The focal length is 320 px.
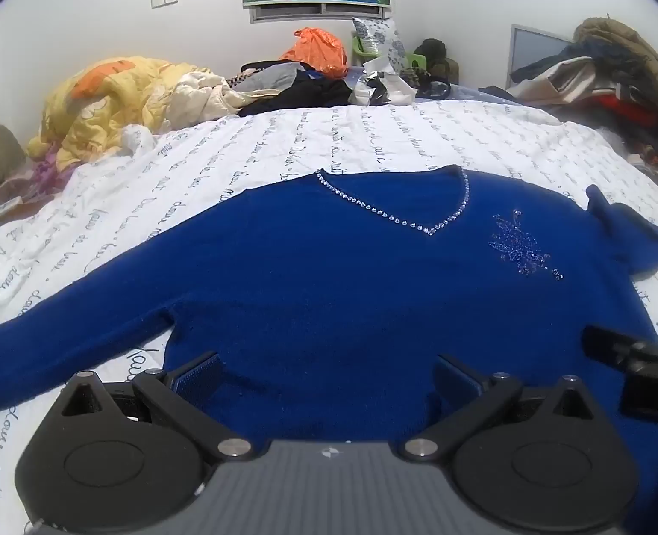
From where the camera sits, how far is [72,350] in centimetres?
21.2

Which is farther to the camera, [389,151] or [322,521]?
[389,151]

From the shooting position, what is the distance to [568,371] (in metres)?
0.166

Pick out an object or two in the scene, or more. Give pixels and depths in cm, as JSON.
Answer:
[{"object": "orange bag", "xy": [318, 51], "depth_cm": 128.1}, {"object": "bright blue sweater", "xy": [333, 284], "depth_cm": 25.5}, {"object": "crumpled yellow quilt", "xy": [102, 104], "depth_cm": 61.7}]

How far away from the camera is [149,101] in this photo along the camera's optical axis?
0.674 metres

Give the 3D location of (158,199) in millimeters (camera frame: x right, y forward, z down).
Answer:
(-247, 411, -101)

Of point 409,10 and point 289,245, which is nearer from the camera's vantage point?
point 289,245

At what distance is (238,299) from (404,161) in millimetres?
330

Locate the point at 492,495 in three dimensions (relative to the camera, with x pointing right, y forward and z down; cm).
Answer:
(3.0, 4.1, 4.1)

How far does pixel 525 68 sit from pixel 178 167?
2072 mm

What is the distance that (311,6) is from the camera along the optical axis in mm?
1754

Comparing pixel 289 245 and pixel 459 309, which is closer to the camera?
pixel 459 309

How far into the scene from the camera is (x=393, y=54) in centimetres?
206.7

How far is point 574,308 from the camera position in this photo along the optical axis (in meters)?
0.195

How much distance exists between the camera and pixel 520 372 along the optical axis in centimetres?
16.9

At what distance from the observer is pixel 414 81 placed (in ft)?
2.993

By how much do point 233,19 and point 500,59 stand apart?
78.67 inches

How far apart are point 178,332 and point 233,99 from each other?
0.700 meters
